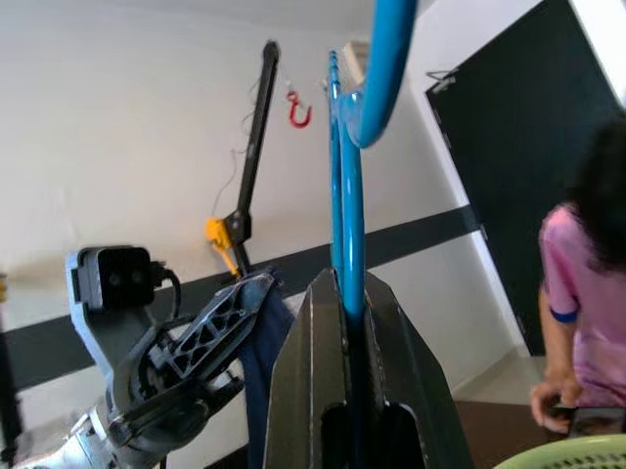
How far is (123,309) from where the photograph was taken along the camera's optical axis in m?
0.24

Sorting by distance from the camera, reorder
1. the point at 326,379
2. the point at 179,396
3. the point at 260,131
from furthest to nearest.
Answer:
the point at 260,131, the point at 179,396, the point at 326,379

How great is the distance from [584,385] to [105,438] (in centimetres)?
97.9

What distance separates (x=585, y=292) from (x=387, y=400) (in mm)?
973

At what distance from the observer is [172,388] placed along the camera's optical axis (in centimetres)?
19.5

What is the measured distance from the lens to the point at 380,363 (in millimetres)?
69

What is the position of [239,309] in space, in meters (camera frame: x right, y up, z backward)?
(-0.037, -0.040, -0.201)

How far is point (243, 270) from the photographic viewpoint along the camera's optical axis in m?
0.82

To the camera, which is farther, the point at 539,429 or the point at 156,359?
the point at 539,429

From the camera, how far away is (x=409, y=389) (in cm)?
6.5

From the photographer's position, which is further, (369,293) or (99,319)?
(99,319)

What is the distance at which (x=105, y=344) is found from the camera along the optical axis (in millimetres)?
220

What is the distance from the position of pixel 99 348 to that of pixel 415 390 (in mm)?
204

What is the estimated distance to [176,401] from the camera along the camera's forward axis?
196 mm

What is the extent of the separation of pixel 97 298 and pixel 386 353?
20.7cm

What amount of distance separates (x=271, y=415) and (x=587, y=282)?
97.0cm

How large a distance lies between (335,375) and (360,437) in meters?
0.01

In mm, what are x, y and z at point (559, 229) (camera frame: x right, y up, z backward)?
(519, 1, -841)

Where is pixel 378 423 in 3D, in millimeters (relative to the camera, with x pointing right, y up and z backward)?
(10, -31, -64)

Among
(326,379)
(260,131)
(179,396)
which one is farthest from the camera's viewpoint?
(260,131)

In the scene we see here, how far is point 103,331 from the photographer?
227 millimetres

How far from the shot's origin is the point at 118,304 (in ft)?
0.76

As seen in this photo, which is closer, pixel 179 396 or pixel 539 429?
pixel 179 396
